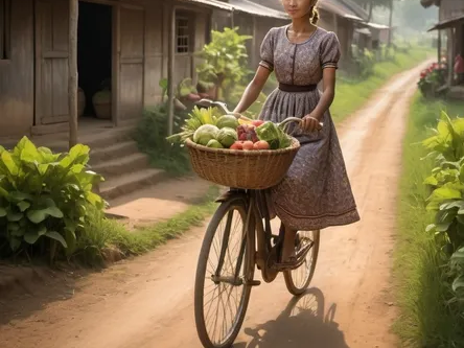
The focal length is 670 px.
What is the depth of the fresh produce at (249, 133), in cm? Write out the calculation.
Edge pixels: (236, 129), (259, 140)
Physical size: about 13.4 cm
Apparent size = sqrt((259 - 236)^2 + (140 - 129)^2) = 25 px
Distance from the camera = focal length * physical size / apparent size = 670 * 13.4 / 25 = 359.1 cm
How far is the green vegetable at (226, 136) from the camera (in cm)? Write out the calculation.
Edge pixels: (220, 143), (234, 129)
Physical size: about 10.6 cm
Apparent size = sqrt((234 - 220)^2 + (143 - 129)^2) = 20 px
Distance from the camera = focal length * physical size / apparent size = 670 * 10.6 / 20 = 355.1 cm
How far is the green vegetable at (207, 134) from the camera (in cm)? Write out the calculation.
Edge pixels: (193, 134), (217, 134)
Physical size: about 13.1 cm
Apparent size = 217 - 193 = 24 px
Distance from the camera = focal length * physical size / apparent size = 670 * 13.1 / 24 = 365.7 cm
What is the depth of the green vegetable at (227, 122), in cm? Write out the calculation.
Edge pixels: (216, 122), (238, 122)
Physical size: about 12.5 cm
Apparent size = 238 - 216 = 22 px
Distance from the camera = focal length * physical size / apparent size = 670 * 12.5 / 22 = 380.7 cm
